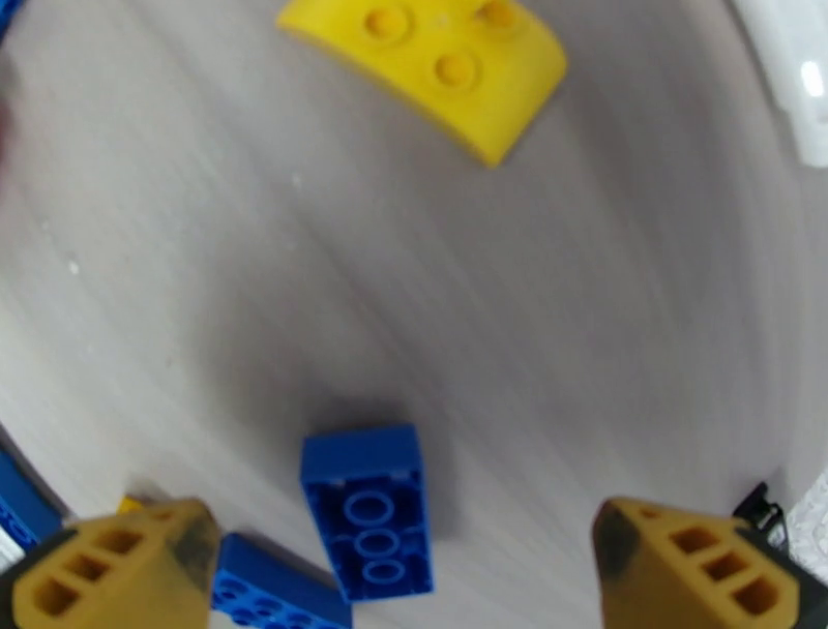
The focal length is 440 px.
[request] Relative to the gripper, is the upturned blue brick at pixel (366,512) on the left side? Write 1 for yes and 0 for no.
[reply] 1
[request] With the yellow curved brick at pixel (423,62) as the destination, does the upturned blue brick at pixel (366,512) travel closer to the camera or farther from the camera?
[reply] closer
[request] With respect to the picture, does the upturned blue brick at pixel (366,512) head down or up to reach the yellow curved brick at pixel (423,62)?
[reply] up
